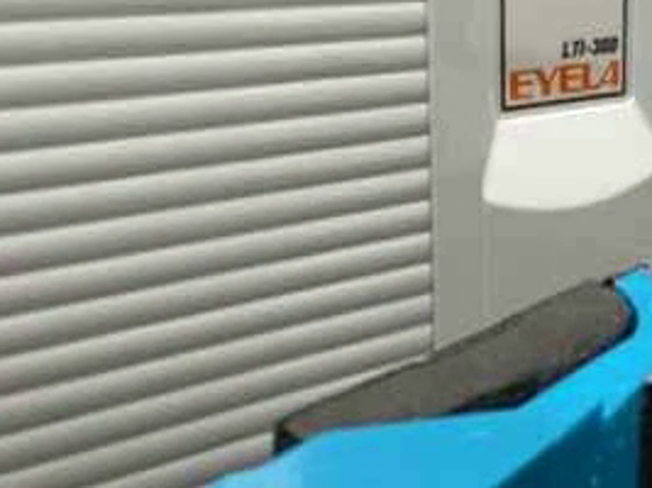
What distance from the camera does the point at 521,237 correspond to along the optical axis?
24.1 centimetres

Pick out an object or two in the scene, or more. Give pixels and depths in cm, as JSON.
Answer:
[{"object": "door", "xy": [86, 59], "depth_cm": 19.0}, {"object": "white lip", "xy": [572, 162], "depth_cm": 24.4}]

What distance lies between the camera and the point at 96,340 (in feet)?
0.663

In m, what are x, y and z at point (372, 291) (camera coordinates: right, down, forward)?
(0.009, 0.010, 0.226)

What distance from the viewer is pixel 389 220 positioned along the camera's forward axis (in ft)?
0.735

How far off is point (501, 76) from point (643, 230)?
0.190ft

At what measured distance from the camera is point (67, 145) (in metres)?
0.192

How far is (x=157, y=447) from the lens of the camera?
21.2 centimetres

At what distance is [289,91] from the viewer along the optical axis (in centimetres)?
20.7

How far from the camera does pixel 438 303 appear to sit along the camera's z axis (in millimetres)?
235

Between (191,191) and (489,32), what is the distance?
0.233ft

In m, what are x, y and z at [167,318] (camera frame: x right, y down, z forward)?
(-0.028, 0.013, 0.207)

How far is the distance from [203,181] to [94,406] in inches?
1.72

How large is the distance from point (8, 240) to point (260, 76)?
5.1cm

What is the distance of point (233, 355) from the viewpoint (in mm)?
215
